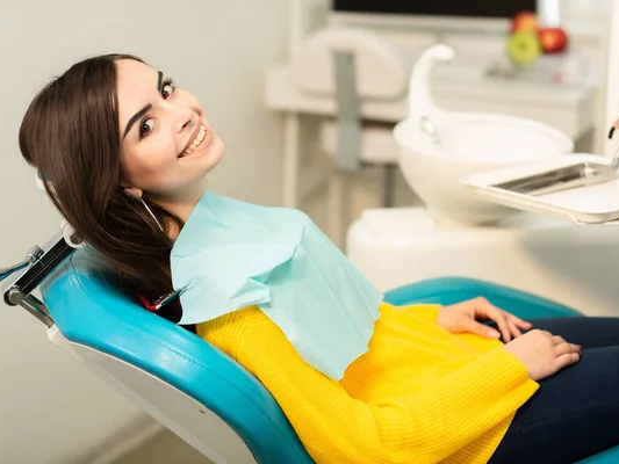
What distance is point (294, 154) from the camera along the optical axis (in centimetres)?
292

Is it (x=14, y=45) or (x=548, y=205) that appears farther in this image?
(x=14, y=45)

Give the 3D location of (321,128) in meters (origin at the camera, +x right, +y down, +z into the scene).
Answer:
(0.04, -0.37, 3.03)

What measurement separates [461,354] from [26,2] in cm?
118

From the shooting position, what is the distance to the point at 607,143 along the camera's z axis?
179cm

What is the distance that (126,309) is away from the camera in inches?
41.4

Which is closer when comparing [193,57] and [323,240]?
[323,240]

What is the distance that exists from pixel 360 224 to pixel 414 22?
1.30 m

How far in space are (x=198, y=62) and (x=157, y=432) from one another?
3.37 feet

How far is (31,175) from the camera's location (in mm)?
1856

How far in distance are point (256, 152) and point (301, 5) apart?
511 millimetres

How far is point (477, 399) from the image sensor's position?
3.66 feet

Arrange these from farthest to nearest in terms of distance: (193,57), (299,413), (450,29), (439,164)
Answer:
1. (450,29)
2. (193,57)
3. (439,164)
4. (299,413)

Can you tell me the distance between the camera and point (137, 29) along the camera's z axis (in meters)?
2.17

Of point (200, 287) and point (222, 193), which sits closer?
point (200, 287)

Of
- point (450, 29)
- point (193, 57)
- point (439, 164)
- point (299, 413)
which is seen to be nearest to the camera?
point (299, 413)

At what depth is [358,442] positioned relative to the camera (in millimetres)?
1052

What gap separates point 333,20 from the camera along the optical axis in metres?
3.06

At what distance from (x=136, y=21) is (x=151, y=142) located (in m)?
1.16

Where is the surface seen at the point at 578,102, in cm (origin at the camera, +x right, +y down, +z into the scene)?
(73, -35, 235)

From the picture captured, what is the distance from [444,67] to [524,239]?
3.49ft

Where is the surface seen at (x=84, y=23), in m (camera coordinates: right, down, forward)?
(-0.52, -0.48, 1.99)

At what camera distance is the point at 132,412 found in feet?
7.37
